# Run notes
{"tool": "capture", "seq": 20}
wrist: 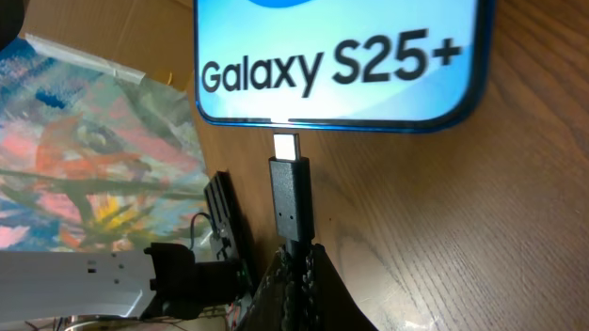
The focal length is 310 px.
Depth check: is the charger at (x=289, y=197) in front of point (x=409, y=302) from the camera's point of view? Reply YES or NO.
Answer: YES.
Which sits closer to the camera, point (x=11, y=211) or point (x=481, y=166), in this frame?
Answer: Point (x=481, y=166).
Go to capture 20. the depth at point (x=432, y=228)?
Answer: 11.8 inches.
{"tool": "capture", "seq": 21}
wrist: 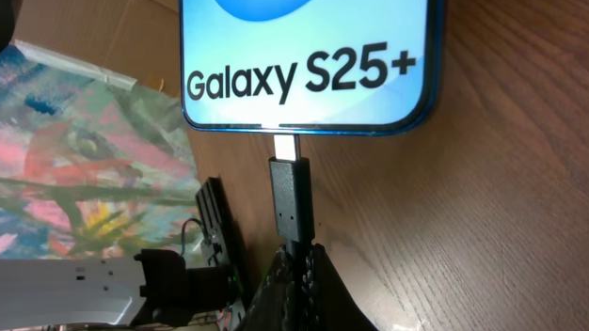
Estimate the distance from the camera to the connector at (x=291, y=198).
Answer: 3.5 inches.
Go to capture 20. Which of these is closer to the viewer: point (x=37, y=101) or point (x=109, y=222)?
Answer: Point (x=37, y=101).
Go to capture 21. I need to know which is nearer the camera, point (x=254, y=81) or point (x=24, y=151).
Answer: Point (x=254, y=81).
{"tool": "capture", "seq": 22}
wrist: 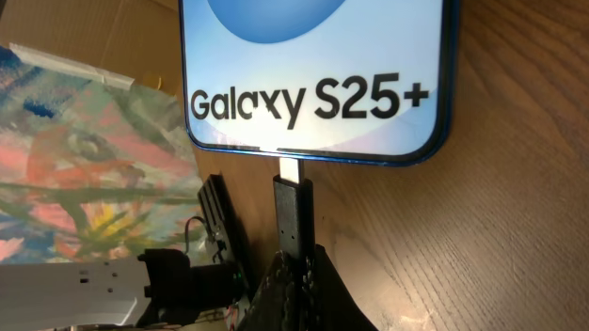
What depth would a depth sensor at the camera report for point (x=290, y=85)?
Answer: 3.0 inches.
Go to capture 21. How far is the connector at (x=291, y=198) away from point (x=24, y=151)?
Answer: 40.2 inches.
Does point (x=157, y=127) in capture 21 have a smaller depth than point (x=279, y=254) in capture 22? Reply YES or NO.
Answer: NO.
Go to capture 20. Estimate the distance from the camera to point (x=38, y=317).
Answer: 10.5 inches.
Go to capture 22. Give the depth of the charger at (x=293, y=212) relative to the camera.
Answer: 3.5 inches.
